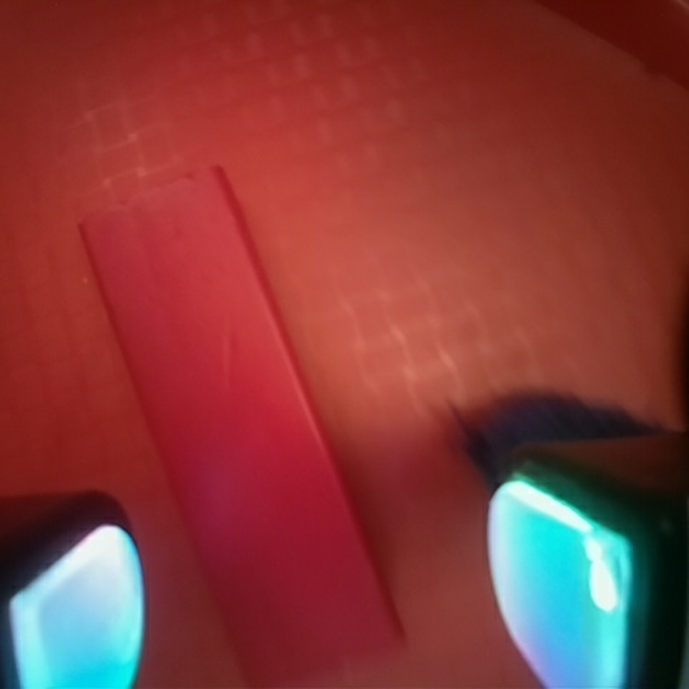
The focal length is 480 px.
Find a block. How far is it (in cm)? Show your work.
Location: (231, 402)
Edge pixels: (163, 459), (308, 403)
Size in pixels = √((308 - 163)² + (459 - 403)²) = 155 px
Real size ≈ 2.7 cm
Depth = focal length · real size / size in pixels = 480 · 2.7 / 155 = 8.4 cm
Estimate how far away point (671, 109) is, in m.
0.105
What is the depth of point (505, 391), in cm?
9.9
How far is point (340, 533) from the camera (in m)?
0.083
